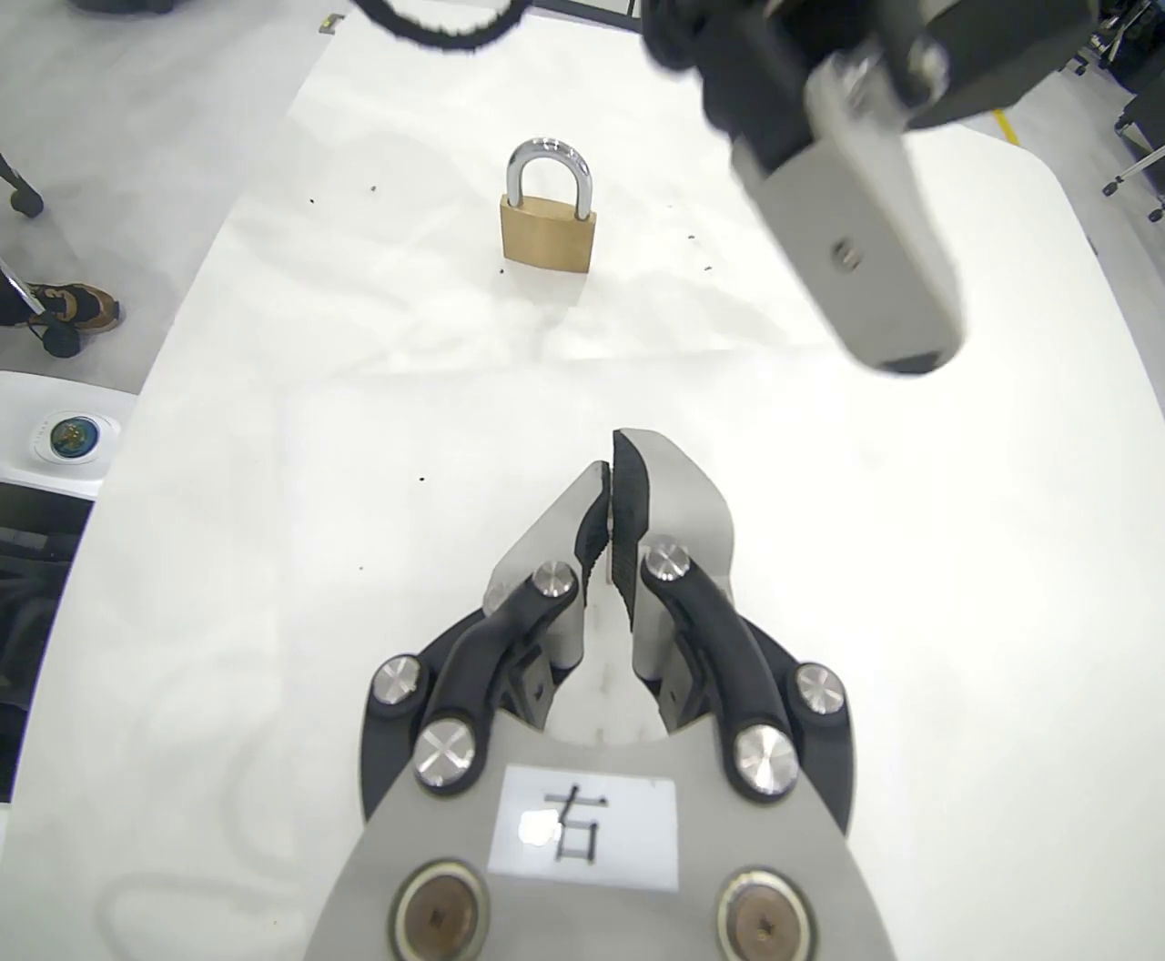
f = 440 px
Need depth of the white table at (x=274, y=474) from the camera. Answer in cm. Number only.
17.0

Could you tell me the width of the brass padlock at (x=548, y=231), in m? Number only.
0.043

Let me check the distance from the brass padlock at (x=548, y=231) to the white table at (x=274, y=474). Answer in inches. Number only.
6.4

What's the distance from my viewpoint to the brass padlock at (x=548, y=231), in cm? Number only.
20.9

